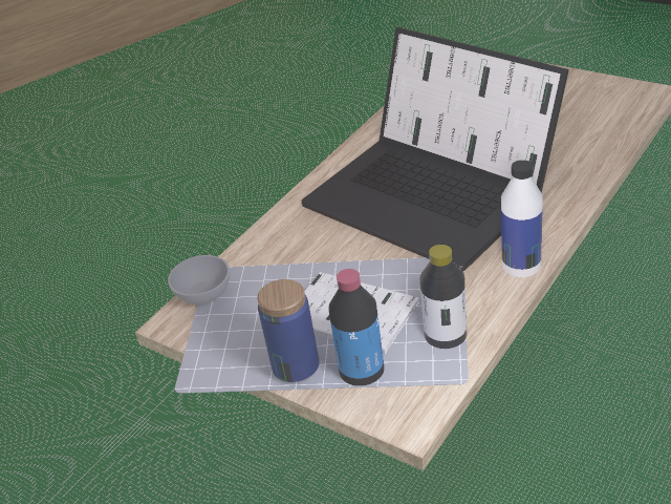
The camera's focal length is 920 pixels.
- Please compute the straight-line distance between the bottle at (355, 331) and the laptop at (447, 146).
- 0.55 m
- Which is the more distant of the point at (287, 347) and the laptop at (447, 146)?
- The laptop at (447, 146)
- So which is further, the point at (600, 229) or the jar at (288, 330)?
- The point at (600, 229)
- What is the Euclidean distance between the point at (600, 229) and the jar at (288, 330)?
- 1.64 m
